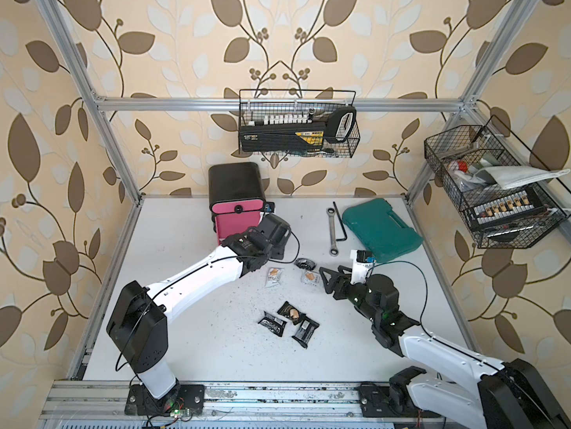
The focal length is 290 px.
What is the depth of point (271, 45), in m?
0.819
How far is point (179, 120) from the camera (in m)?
0.995
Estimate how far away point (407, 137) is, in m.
1.043
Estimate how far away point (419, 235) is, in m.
1.142
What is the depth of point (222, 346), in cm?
84.7
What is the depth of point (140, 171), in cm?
117.0
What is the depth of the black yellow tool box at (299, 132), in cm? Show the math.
Edges: (297, 114), (301, 151)
Real span: about 10.9 cm
Apparent span = sqrt((301 - 297)^2 + (151 - 114)^2) = 37 px
Distance from the camera = focal length * real span / apparent span = 290 * 10.9 / 37 = 85.4 cm
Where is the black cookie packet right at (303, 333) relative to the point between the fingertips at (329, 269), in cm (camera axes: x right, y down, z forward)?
-7.5, 19.2, 0.0
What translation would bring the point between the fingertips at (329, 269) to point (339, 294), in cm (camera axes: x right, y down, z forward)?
0.3, 5.2, -9.6
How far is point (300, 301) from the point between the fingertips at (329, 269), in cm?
16.1
